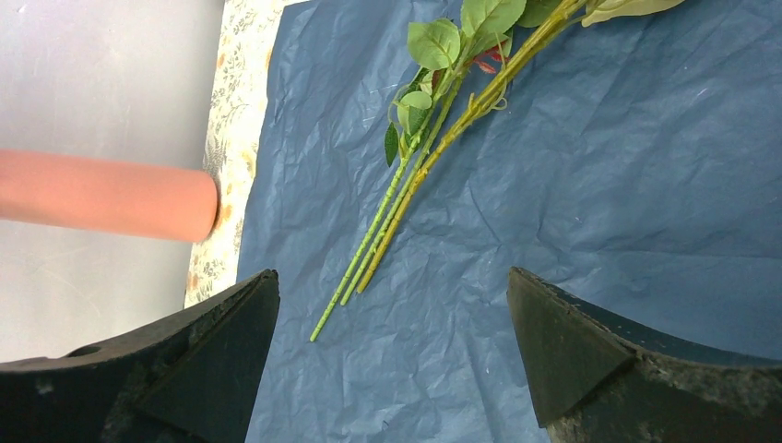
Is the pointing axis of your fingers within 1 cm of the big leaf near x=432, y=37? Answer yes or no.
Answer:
no
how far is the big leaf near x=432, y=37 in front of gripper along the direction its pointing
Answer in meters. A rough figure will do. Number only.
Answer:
0.16
